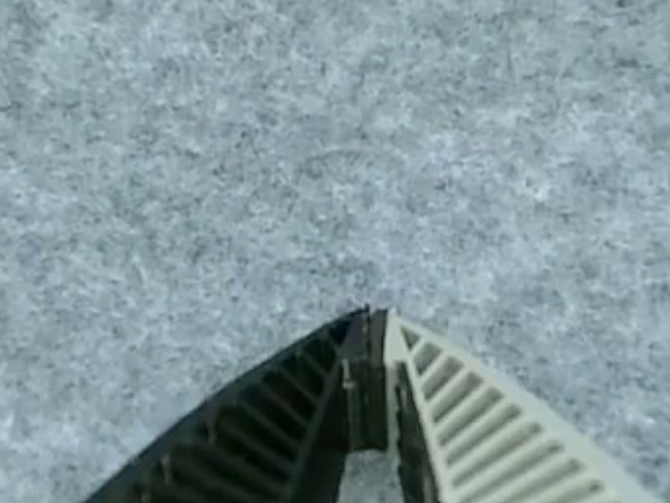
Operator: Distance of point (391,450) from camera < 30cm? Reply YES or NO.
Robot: YES
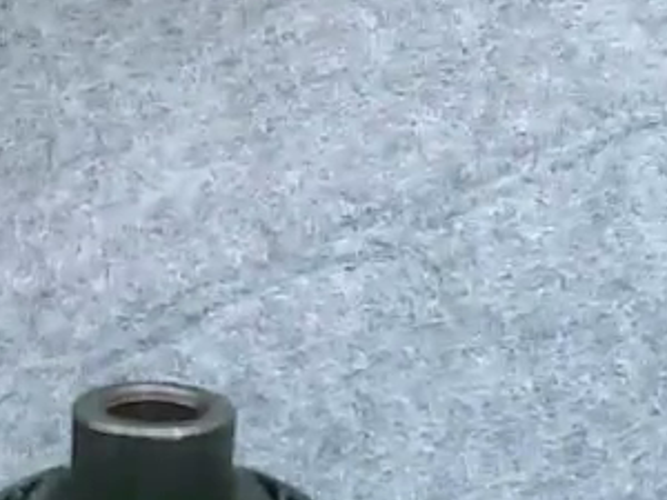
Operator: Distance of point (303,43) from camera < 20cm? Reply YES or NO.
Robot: NO
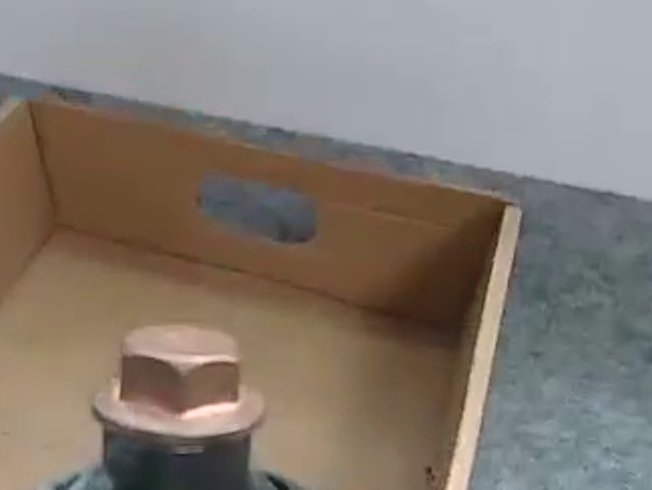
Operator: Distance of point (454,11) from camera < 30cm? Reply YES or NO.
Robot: NO
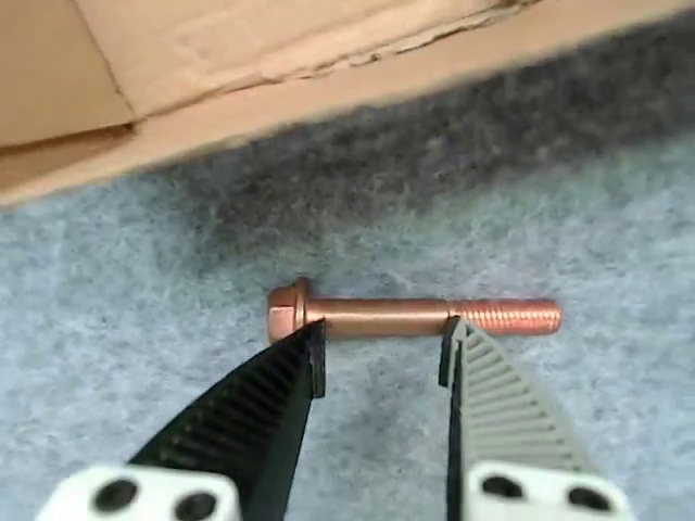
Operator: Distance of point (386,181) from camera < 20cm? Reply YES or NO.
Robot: YES
